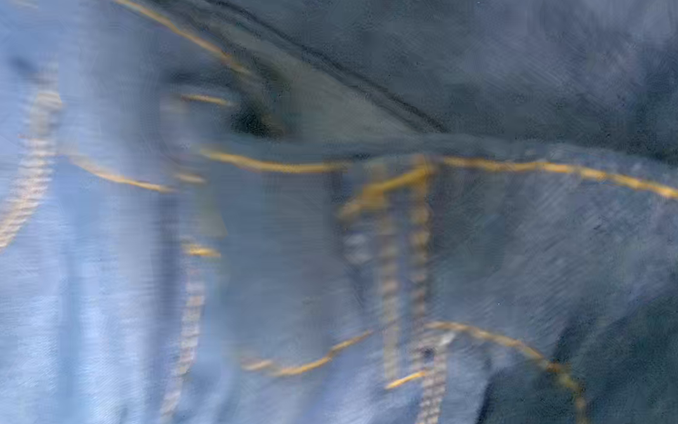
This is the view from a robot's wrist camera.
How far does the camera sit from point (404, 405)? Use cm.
11.2 cm
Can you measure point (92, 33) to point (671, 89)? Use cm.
12.7 cm
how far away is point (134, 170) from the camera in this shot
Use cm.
12.7 cm
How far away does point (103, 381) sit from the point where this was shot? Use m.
0.159 m
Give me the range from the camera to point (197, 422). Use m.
0.142 m
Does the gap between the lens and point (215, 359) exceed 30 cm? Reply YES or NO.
NO
